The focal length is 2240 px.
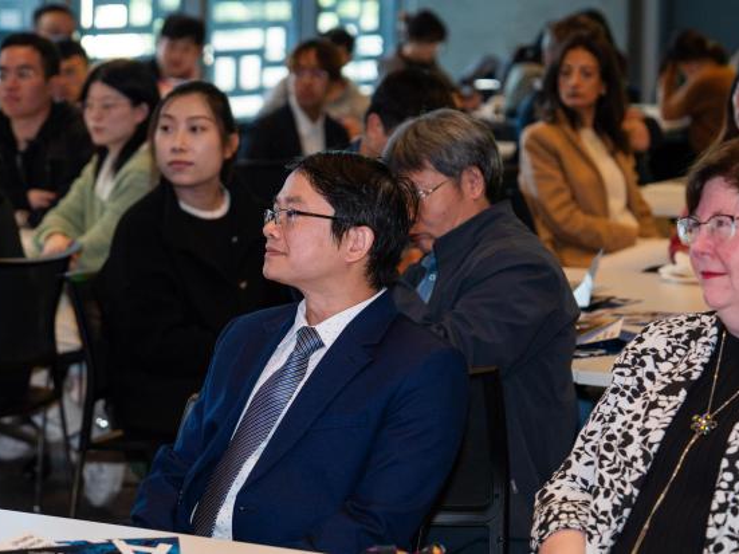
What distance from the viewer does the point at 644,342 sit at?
3593mm

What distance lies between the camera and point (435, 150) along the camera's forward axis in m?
4.98

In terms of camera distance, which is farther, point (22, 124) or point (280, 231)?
point (22, 124)

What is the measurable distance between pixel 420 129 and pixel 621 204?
355 cm

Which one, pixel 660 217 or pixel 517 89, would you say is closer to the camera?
pixel 660 217

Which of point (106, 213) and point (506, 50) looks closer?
point (106, 213)

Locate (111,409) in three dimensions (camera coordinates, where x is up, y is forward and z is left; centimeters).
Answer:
(-36, 602, 69)

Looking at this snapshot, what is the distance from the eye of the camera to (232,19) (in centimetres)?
1802

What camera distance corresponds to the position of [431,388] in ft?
12.0

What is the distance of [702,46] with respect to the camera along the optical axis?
1545 cm

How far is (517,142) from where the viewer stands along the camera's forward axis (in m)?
14.5

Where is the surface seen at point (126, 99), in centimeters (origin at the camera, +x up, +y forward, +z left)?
(63, 793, 86)

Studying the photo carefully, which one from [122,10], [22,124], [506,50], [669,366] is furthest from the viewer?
[506,50]

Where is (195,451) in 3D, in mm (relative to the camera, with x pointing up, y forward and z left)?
(-311, 3994, 311)

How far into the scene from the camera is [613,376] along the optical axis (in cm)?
358

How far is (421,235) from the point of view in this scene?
198 inches

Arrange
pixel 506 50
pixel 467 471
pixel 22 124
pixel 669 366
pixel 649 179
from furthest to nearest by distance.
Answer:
1. pixel 506 50
2. pixel 649 179
3. pixel 22 124
4. pixel 467 471
5. pixel 669 366

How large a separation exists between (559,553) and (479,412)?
0.81 meters

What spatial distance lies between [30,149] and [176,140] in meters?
3.34

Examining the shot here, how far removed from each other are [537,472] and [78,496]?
1.86 m

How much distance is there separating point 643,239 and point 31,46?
8.85 feet

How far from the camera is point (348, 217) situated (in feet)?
12.7

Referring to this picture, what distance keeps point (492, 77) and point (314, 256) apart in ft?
55.1
